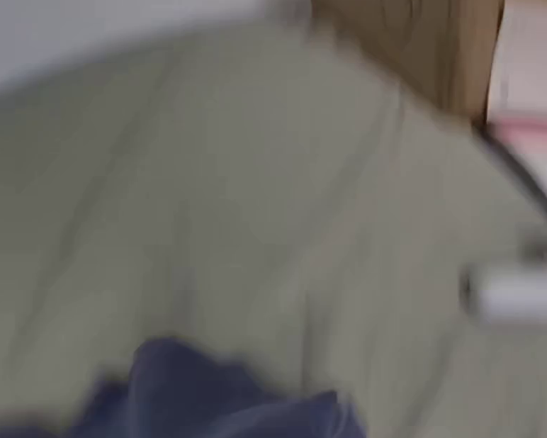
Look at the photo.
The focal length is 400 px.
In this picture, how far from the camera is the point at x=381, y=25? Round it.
about 55cm
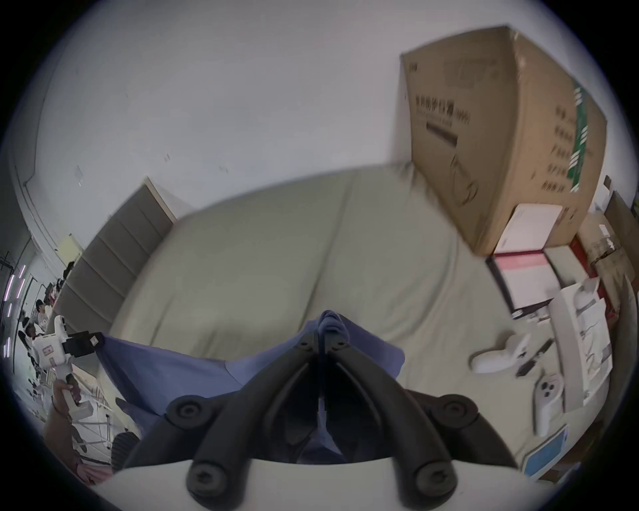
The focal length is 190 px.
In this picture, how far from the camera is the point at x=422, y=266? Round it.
about 38cm
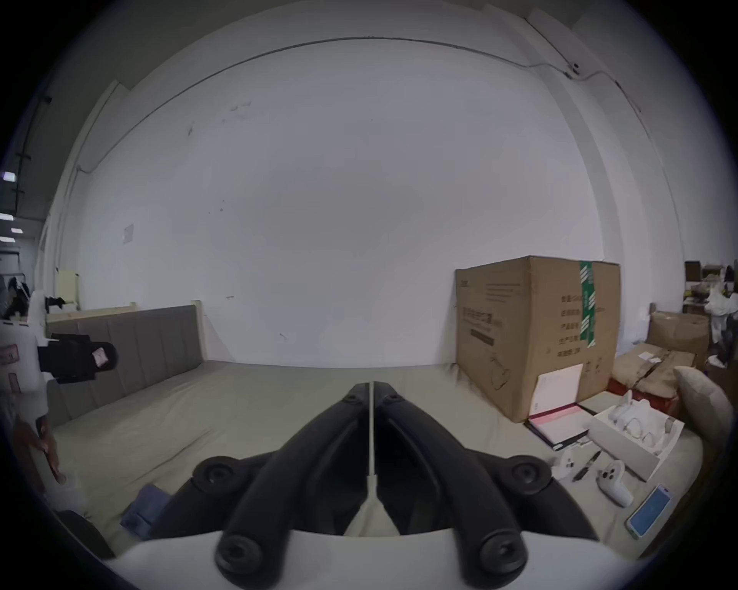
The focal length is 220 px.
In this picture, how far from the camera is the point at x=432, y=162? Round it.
about 107cm
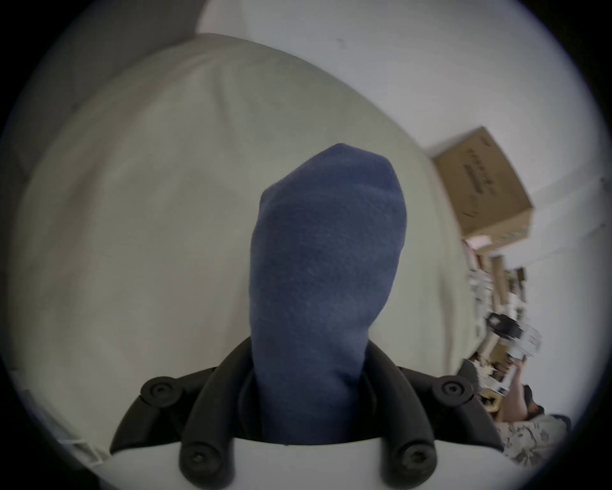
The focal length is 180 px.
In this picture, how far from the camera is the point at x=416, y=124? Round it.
about 77cm
